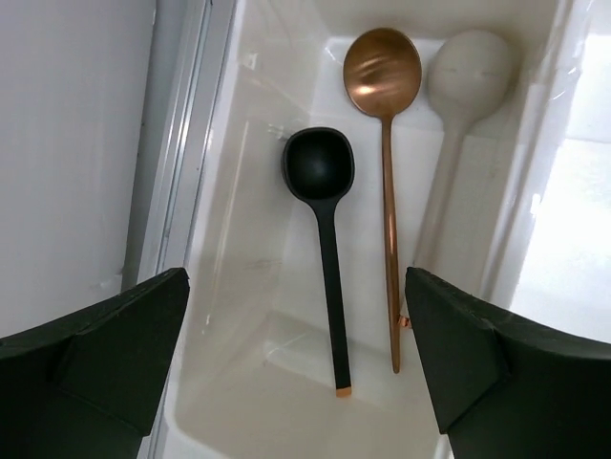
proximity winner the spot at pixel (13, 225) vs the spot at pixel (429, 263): spot at pixel (429, 263)
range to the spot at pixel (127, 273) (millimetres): 415
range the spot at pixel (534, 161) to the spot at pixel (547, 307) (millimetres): 119
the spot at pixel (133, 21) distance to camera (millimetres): 357
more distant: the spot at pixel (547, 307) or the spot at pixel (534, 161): spot at pixel (547, 307)
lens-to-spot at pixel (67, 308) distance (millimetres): 366
